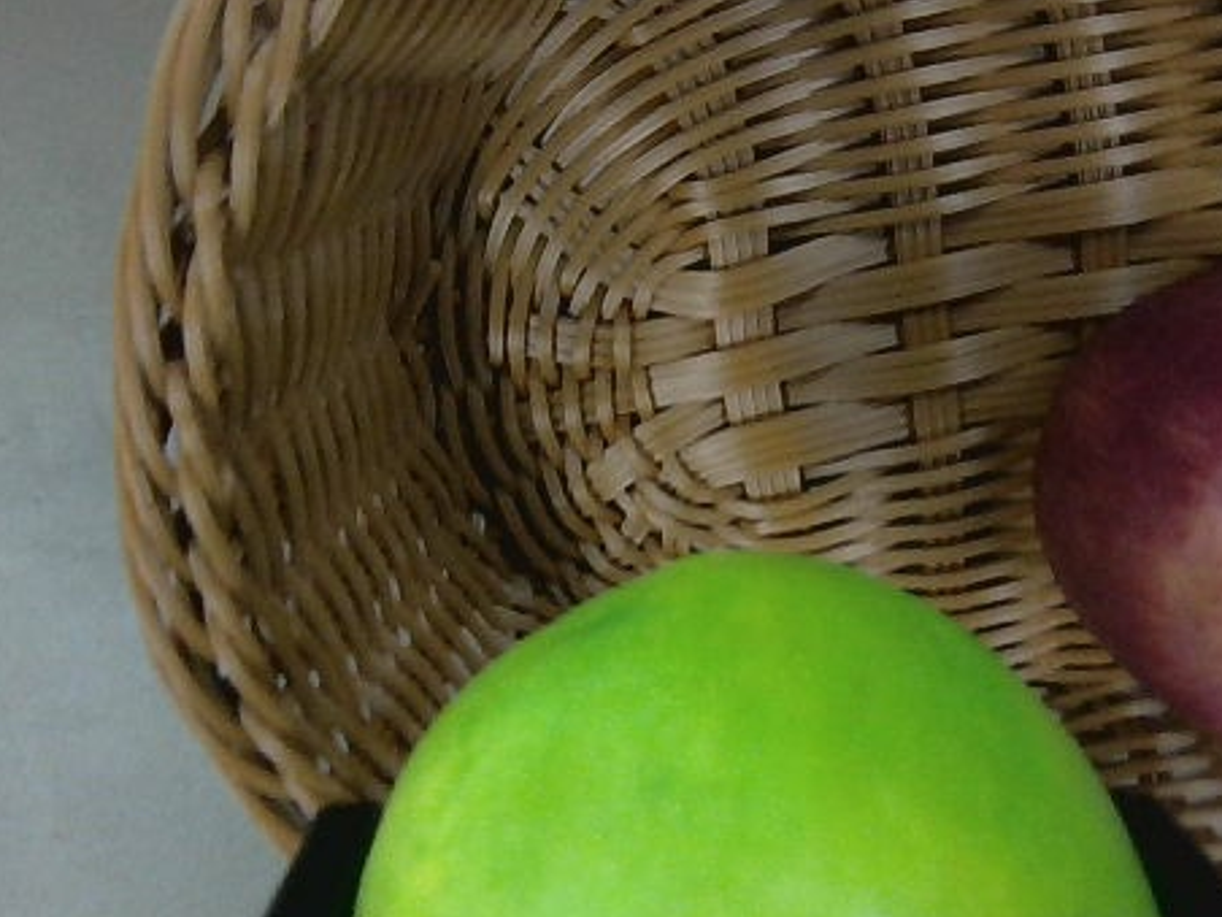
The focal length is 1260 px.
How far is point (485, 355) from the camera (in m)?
0.232
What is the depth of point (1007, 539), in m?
0.246
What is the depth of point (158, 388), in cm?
16.7
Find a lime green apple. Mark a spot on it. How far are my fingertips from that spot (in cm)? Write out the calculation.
Where the fingertips would meet: at (730, 837), depth ≈ 16.0 cm
Lime green apple: at (750, 796), depth ≈ 11.3 cm
Ahead = object depth − fingertip depth = 11.3 − 16.0 = -4.7 cm
Right of the fingertips ≈ -0.2 cm
Down from the fingertips ≈ -2.0 cm
Total distance = √(ahead² + right² + down²) = √((-4.7)² + (-0.2)² + (-2.0)²) = 5.1 cm
